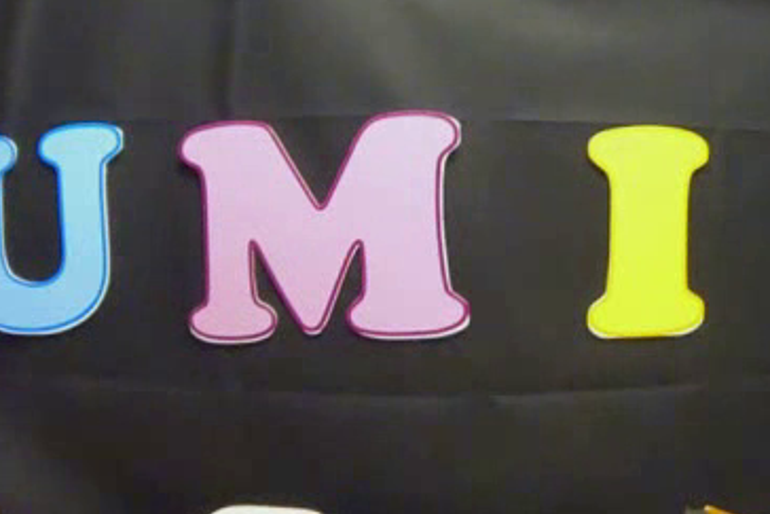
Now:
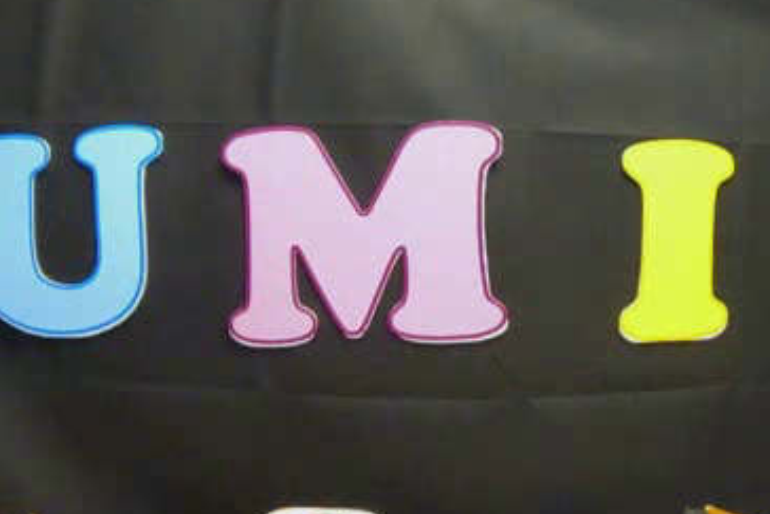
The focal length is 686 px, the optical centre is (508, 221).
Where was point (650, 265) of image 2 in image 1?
[619, 257]
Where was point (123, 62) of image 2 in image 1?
[87, 61]
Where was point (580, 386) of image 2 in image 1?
[547, 383]
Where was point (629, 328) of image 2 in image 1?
[598, 324]
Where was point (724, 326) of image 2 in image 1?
[699, 321]
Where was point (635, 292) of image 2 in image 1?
[604, 286]
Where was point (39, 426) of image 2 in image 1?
[12, 422]
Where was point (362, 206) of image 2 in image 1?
[319, 200]
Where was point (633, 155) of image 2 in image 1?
[600, 143]
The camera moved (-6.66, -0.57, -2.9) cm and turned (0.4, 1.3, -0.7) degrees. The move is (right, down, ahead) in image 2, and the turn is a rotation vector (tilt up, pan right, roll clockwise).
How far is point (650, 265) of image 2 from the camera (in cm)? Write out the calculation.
Same point in image 1: (619, 257)
Lens distortion: small
Without the rotation = (619, 257) rotated by (-0.4, -1.3, 0.7) degrees = (603, 263)
Disparity in x = 603 - 650 = -47 px
Pixels from centre = 603 - 508 = 95 px
Depth = (focal length × move right - pixels from centre × move ahead) / disparity = (686 × (-6.66) - 95 × (-2.9)) / (-47) = (-4568.76 - (-275.5)) / (-47) = -4293.26 / (-47) = 91.3 cm
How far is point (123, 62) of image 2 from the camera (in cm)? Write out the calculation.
Same point in image 1: (87, 61)
Lens distortion: too large to triangulate
Depth by eye ≈ 78.7 cm
